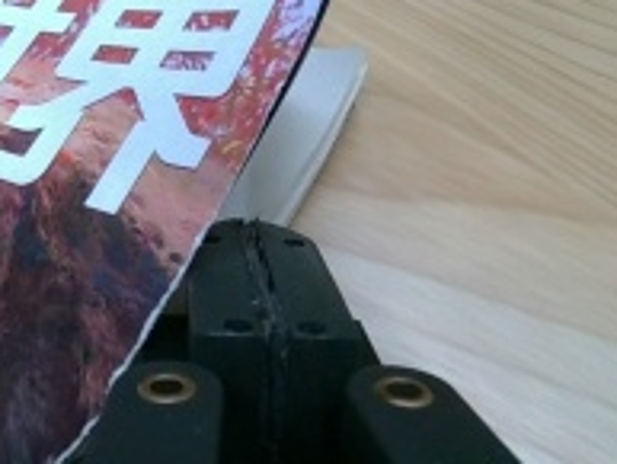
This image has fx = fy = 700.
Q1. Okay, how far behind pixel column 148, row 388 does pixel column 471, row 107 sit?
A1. ~7 cm.

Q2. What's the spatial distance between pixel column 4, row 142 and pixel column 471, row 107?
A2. ~9 cm.

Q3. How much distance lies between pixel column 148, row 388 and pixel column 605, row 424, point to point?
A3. ~7 cm.

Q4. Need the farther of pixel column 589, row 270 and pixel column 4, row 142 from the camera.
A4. Pixel column 589, row 270.

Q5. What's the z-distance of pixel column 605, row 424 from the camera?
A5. ~11 cm.

